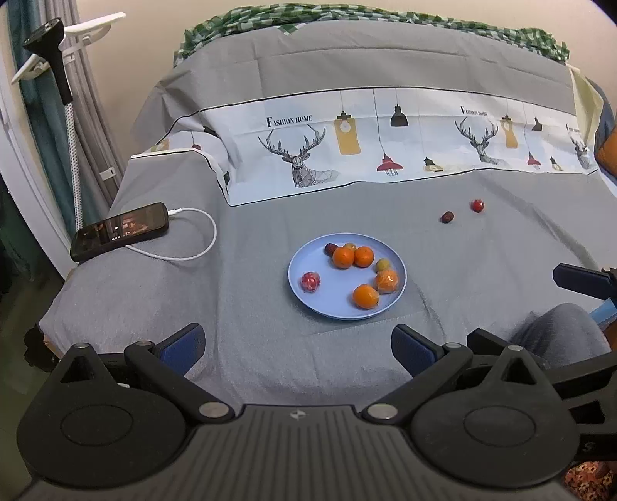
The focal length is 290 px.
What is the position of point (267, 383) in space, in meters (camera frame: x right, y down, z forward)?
(-0.047, 0.175, 0.371)

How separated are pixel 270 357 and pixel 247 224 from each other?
33.6 cm

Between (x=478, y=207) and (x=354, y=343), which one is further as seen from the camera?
(x=478, y=207)

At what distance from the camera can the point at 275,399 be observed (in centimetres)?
35.5

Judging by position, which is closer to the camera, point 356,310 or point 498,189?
point 356,310

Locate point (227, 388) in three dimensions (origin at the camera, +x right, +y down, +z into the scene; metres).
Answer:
(-0.102, 0.182, 0.362)

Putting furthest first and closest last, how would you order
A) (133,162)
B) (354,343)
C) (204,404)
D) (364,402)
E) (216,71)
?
(216,71) → (133,162) → (354,343) → (364,402) → (204,404)

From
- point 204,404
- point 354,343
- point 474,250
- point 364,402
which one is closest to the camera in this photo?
point 204,404

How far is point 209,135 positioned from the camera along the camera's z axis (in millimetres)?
681

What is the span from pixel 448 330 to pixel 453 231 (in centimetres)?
25.7

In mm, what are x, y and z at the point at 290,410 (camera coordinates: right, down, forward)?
(-2, 36, 61)

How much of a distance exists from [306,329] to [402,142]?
0.64 metres

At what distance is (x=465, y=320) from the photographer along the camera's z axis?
0.40 metres

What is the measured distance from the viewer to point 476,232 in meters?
0.54

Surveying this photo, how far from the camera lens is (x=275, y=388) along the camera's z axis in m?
0.36

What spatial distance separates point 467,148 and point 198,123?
0.83 m

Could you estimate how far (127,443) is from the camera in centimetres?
4.2

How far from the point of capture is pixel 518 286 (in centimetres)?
41.9

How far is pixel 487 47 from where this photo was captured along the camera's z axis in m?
0.62

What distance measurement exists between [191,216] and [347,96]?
1.859 feet

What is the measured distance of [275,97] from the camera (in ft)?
2.31

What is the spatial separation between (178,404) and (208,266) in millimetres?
409

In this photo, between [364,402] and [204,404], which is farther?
[364,402]
